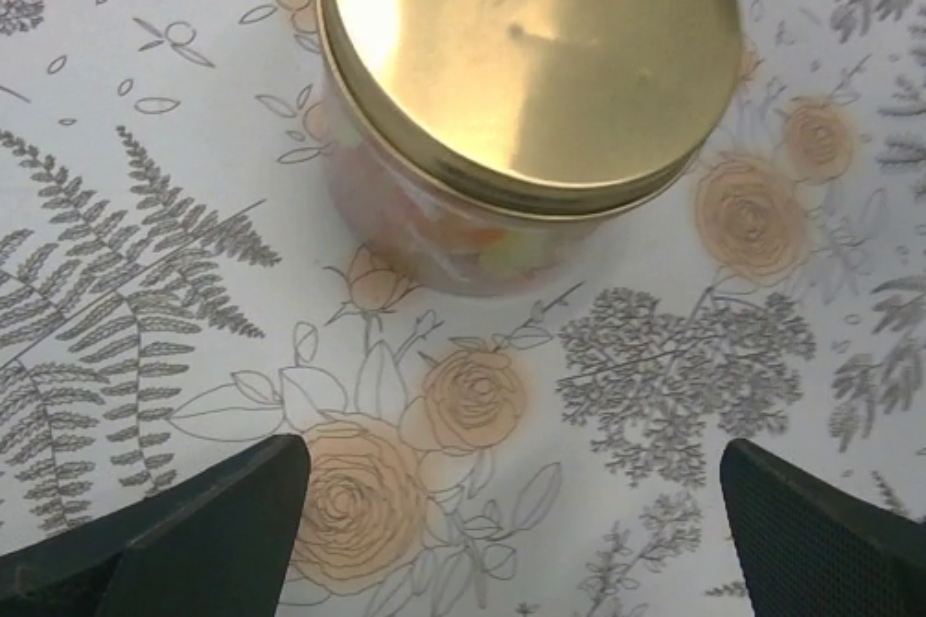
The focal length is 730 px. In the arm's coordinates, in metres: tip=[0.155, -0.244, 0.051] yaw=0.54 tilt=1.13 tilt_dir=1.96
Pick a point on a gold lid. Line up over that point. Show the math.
Gold lid: at (544, 61)
Spot straight below the gripper: (465, 469)
Error right in the picture: about -0.005 m (measured parallel to the ground, though from here the point appears right of the landing spot)
Error up in the picture: about 0.066 m
Picture right, in the arm's axes = (cos(yaw), sin(yaw)) = (cos(0.54), sin(0.54)) = (0.858, 0.514)
Picture up, in the arm's axes = (-sin(yaw), cos(yaw)) = (-0.514, 0.858)
Move = error right * picture right + error up * picture up = -0.005 * (0.858, 0.514) + 0.066 * (-0.514, 0.858) = (-0.038, 0.054) m
Goal = tip + move = (0.155, -0.244) + (-0.038, 0.054) = (0.117, -0.190) m
Length of the move = sqrt((-0.038)^2 + 0.054^2) = 0.066 m
Already lined up (within 0.02 m)? 0.066 >= 0.02, so no
